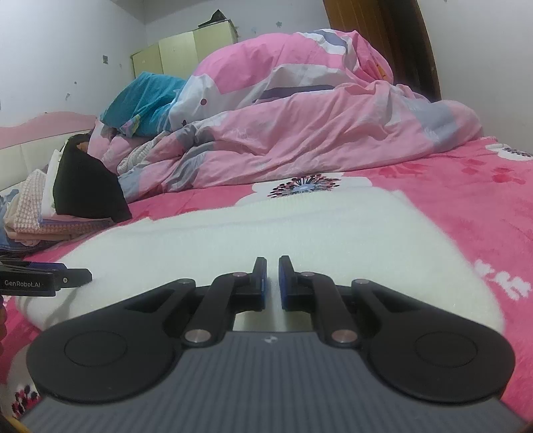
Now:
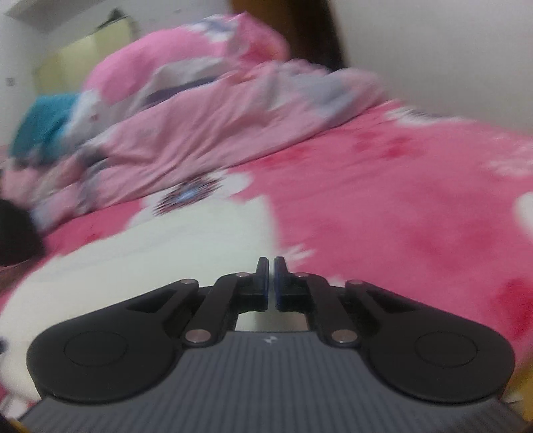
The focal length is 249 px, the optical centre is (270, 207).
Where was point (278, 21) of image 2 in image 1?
[376, 48]
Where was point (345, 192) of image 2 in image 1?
[468, 203]
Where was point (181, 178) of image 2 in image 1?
[294, 173]
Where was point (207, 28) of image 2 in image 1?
[322, 39]
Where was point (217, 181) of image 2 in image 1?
[334, 180]
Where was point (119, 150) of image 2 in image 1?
[228, 136]
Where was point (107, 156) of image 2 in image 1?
[213, 139]
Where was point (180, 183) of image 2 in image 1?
[293, 178]
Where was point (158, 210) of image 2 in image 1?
[273, 196]
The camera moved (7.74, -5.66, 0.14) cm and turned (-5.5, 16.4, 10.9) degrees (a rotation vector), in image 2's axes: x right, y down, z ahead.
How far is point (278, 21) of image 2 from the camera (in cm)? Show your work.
In image 1: (376, 48)
Lens distortion: too large to triangulate
Depth by eye ≈ 203.3 cm
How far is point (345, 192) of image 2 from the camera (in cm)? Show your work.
In image 1: (468, 203)
Lens distortion: too large to triangulate
Depth by eye ≈ 31.6 cm
